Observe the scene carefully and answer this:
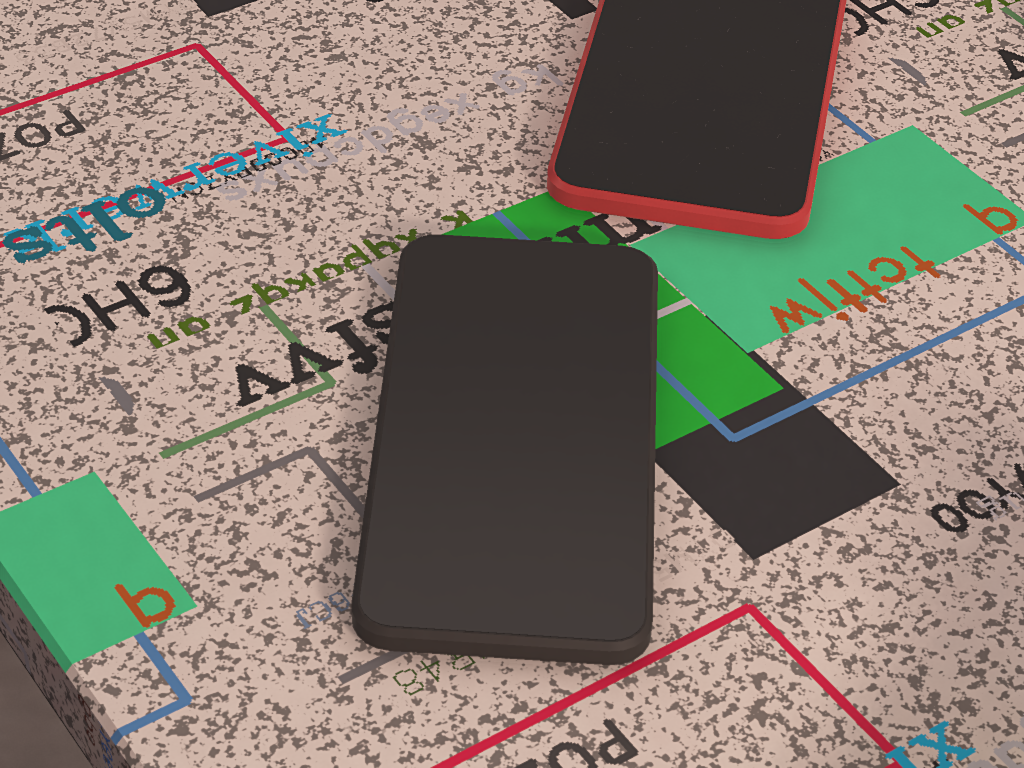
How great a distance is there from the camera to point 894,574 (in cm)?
57.7

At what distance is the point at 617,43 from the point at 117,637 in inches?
10.60

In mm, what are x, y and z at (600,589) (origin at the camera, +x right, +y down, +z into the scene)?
(21, 49, 559)

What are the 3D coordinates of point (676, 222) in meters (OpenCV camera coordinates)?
(0.047, -0.046, 0.671)

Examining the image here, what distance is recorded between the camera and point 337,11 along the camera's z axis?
0.746m

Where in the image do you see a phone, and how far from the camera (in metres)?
(514,454), 0.591 metres

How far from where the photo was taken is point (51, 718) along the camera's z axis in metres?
1.442

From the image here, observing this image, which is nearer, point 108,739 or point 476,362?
point 108,739

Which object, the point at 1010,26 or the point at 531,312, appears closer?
the point at 531,312

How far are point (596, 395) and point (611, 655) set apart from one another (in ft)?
0.280

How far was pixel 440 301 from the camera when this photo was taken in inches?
24.93

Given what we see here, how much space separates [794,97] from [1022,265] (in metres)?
0.090

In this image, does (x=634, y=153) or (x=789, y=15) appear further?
(x=789, y=15)

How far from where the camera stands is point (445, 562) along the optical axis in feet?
1.849

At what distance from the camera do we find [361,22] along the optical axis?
74.2 cm

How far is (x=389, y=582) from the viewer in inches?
21.98

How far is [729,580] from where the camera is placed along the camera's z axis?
0.574 m

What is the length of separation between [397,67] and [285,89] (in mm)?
36
